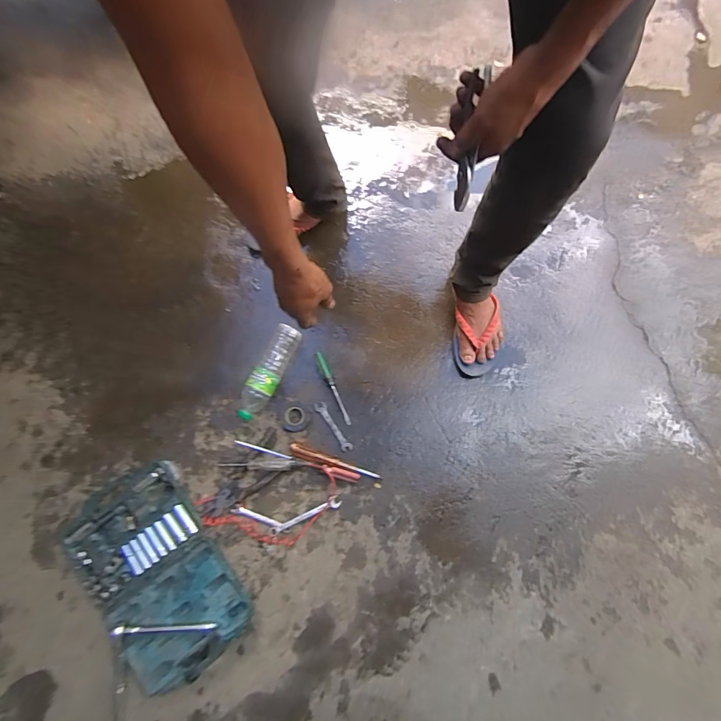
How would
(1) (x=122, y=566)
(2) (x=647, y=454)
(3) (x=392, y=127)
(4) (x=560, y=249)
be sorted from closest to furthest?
1. (1) (x=122, y=566)
2. (2) (x=647, y=454)
3. (4) (x=560, y=249)
4. (3) (x=392, y=127)

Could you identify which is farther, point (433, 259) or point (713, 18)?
point (713, 18)

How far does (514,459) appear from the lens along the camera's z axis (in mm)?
849

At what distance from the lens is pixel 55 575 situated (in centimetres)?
78.8

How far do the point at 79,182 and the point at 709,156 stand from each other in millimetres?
1595

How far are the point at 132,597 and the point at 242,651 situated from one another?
9.16 inches

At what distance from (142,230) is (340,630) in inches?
39.62

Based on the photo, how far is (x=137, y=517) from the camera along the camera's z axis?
78.3 cm

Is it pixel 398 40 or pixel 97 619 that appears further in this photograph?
pixel 398 40

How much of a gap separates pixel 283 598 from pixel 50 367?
0.71 m

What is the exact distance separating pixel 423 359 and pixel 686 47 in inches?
44.70

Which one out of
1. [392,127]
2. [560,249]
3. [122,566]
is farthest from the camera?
[392,127]

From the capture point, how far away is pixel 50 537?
798 mm

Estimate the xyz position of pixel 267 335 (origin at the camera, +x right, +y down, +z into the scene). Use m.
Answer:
(-0.217, -0.059, 0.931)

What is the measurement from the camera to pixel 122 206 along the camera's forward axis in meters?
1.01

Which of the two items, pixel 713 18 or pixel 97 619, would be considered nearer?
pixel 97 619

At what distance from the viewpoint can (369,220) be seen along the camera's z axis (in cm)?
98.0

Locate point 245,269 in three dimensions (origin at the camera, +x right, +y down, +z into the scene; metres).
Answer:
(-0.276, -0.219, 0.955)

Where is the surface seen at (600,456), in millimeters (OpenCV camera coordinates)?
(507, 203, 841)

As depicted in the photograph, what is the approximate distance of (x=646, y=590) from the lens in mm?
787

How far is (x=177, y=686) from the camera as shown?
726 millimetres

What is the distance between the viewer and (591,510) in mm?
821

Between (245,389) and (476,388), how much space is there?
1.654ft
